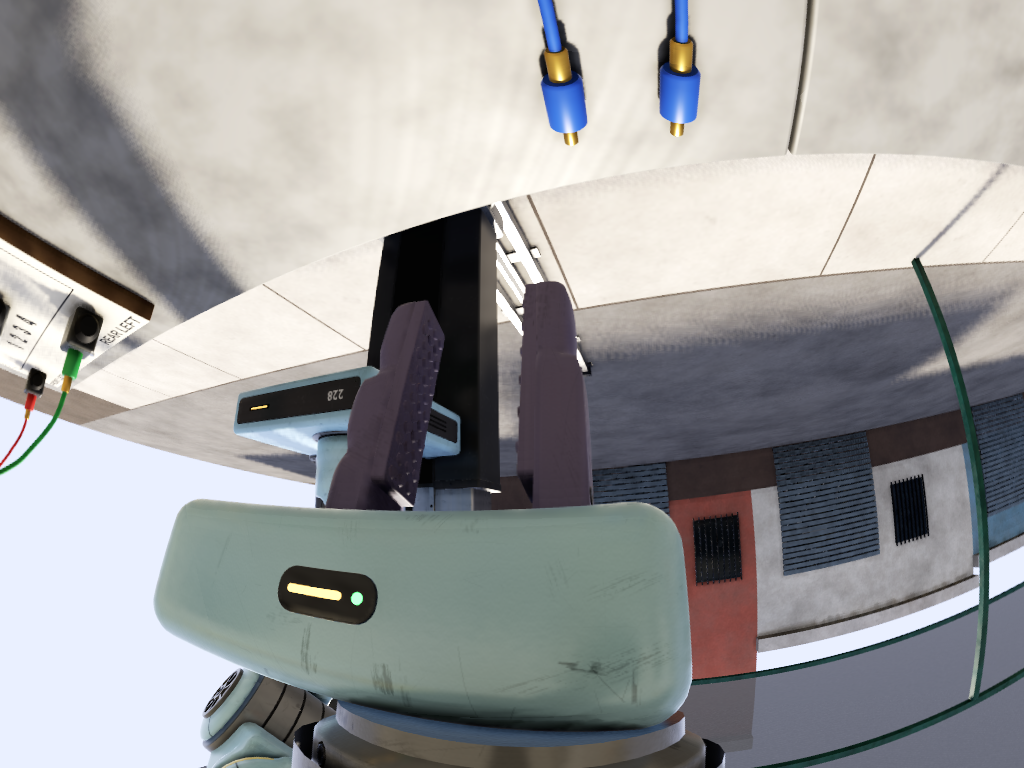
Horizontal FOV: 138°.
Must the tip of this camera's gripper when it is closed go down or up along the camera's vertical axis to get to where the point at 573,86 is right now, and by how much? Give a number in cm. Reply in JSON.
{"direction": "up", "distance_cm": 9.5}

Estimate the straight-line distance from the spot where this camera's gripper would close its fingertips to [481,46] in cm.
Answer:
11.4

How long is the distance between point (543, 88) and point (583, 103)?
0.060 feet

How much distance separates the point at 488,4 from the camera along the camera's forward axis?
113mm

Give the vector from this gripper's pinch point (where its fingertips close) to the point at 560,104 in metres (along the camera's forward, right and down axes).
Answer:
(0.028, 0.015, -0.090)

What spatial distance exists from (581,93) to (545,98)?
15 mm

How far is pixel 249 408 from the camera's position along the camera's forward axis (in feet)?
2.08

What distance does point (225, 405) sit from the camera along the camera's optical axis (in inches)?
133.91

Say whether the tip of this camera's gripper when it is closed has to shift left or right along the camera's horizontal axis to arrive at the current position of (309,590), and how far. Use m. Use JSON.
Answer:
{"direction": "left", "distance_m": 0.036}

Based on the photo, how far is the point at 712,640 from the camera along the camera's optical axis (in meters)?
5.83

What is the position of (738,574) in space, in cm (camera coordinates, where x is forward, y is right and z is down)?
(605.8, 386.6, 325.1)

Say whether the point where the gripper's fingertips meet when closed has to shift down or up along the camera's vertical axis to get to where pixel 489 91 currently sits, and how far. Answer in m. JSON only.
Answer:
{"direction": "up", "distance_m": 0.104}

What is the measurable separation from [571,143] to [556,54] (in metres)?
0.05

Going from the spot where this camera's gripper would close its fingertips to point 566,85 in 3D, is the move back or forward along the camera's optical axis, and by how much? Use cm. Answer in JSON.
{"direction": "forward", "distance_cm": 2.0}

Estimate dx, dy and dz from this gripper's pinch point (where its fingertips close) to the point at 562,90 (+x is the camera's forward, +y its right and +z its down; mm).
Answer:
(21, 15, -93)

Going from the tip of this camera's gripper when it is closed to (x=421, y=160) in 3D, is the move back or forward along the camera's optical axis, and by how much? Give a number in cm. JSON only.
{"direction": "forward", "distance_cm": 7.3}

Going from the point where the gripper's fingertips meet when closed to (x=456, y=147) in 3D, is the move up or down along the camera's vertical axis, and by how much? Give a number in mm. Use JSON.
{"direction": "up", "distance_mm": 93}

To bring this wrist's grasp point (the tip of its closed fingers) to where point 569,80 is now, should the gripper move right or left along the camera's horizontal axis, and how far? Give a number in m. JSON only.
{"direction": "right", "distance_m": 0.018}

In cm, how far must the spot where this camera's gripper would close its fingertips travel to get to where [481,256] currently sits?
88.3

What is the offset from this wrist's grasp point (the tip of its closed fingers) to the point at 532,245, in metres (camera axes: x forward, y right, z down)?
(1.436, 0.073, -0.502)
